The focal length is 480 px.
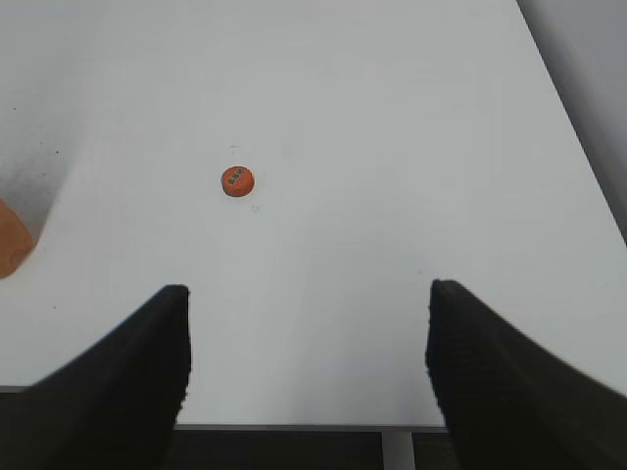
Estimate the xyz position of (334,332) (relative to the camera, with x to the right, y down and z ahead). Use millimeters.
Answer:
(14, 85, 354)

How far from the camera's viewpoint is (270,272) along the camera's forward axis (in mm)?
385

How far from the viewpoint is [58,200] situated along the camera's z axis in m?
0.437

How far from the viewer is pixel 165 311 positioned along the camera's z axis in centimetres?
10.0

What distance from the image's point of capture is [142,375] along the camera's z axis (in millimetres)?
89

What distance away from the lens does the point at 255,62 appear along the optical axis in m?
0.543

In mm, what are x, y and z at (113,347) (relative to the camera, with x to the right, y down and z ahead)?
(-37, 23, 87)

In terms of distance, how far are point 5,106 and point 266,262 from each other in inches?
13.59

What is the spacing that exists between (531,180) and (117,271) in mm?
366

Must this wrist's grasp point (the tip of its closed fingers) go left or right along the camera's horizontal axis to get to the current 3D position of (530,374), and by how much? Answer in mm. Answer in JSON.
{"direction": "right", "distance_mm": 36}

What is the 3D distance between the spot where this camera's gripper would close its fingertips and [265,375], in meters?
0.234

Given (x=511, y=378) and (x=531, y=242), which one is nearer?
(x=511, y=378)

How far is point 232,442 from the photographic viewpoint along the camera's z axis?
33.4 cm

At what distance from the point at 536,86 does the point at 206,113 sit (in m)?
0.347

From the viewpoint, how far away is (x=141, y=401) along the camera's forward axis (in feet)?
0.291

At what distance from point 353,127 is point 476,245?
0.555 feet

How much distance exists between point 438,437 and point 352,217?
0.180 metres

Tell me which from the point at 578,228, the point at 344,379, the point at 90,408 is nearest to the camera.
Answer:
the point at 90,408

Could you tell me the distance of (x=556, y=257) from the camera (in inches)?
15.30

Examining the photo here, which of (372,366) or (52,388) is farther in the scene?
(372,366)

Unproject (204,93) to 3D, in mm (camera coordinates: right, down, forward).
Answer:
(-119, -132, 513)

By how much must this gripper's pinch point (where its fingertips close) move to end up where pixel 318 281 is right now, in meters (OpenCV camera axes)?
(0.003, 0.025, 0.258)

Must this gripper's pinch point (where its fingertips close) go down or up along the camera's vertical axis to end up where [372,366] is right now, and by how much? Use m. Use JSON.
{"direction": "down", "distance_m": 0.080}

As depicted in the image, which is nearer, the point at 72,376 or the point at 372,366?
the point at 72,376

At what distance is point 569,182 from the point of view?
1.424ft

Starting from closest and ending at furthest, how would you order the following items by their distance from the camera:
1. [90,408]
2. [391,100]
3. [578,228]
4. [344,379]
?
[90,408] < [344,379] < [578,228] < [391,100]

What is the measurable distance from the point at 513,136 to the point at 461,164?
66 mm
